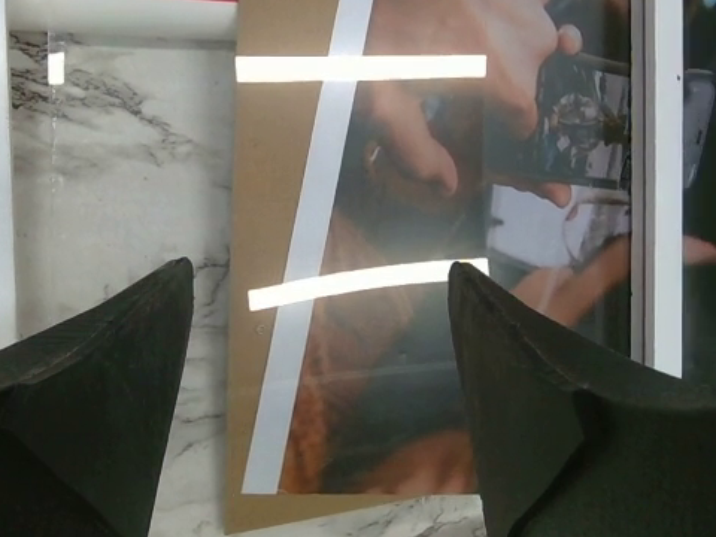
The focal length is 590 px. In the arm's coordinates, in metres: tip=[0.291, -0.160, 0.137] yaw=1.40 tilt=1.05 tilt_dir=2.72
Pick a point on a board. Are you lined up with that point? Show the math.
Board: at (290, 209)
Where the gripper would land if lowered vertically: (230, 274)
Error right in the picture ≈ 0.024 m
Error up in the picture ≈ 0.027 m
Picture right, in the arm's axes = (cos(yaw), sin(yaw)) = (cos(1.40), sin(1.40)) = (0.170, 0.985)
Picture up, in the arm's axes = (-sin(yaw), cos(yaw)) = (-0.985, 0.170)
Move = error right × picture right + error up × picture up = 0.024 × (0.170, 0.985) + 0.027 × (-0.985, 0.170) = (-0.023, 0.028) m
New position = tip + move = (0.291, -0.160) + (-0.023, 0.028) = (0.268, -0.132) m
Distance to move = √((-0.023)² + 0.028²) = 0.036 m
Lined up (within 0.02 m)? 0.036 ≥ 0.02, so no
